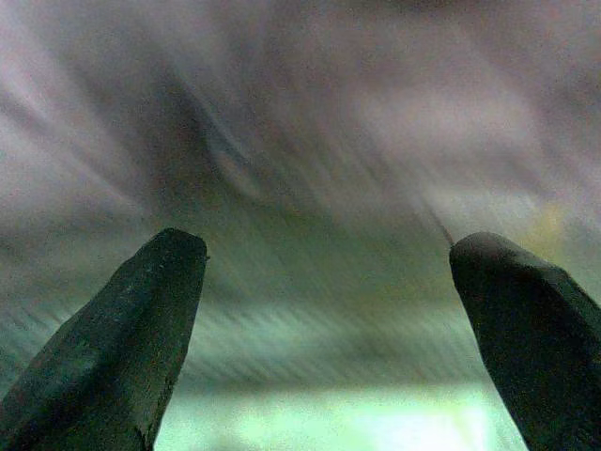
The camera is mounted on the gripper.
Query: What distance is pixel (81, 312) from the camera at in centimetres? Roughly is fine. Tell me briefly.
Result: Seen from the camera, pixel (81, 312) lies at a depth of 6cm.
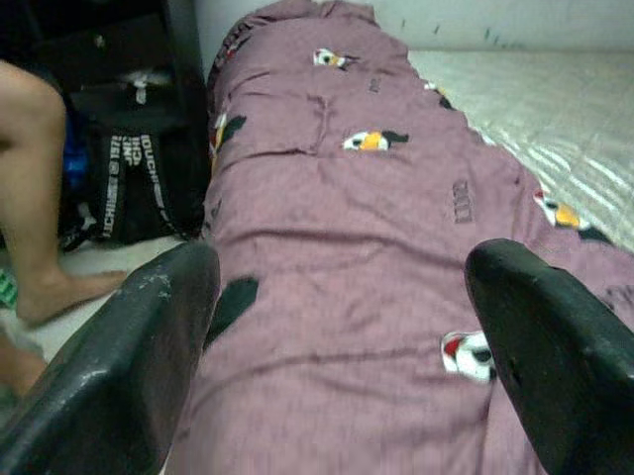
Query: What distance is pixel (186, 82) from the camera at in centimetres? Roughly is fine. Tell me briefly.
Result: Seen from the camera, pixel (186, 82) lies at a depth of 107cm.
